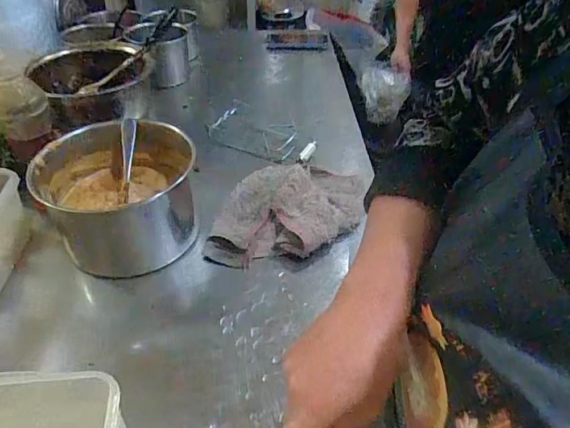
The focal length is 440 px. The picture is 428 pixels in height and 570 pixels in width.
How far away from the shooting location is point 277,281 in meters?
0.56

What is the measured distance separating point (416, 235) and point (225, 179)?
0.42 metres

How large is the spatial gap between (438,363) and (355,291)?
7.0cm

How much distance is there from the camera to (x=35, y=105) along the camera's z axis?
577 millimetres

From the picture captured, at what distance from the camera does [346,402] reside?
0.864 ft

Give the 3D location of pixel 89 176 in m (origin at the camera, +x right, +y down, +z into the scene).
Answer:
(-0.272, -0.052, 0.619)

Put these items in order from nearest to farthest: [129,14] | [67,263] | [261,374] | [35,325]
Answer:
[261,374], [35,325], [67,263], [129,14]

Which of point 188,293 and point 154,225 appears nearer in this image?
point 188,293

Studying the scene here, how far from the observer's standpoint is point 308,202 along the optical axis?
60.6cm

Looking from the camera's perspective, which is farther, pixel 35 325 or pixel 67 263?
pixel 67 263

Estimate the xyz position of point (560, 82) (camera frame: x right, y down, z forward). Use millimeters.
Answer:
(145, -69, 234)

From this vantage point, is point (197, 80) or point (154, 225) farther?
point (197, 80)

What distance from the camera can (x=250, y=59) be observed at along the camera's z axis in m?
1.20

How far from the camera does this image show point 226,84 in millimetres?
1180

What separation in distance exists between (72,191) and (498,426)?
0.56 m

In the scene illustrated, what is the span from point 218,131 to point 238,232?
0.26 meters

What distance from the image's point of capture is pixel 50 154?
574 millimetres

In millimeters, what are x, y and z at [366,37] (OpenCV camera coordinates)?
(398, -865, 2180)

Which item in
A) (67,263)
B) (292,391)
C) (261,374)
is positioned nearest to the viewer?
(292,391)

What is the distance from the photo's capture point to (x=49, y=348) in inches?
19.18

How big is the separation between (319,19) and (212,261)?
187.3 centimetres

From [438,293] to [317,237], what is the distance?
1.015 feet

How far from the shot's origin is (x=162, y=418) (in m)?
0.42
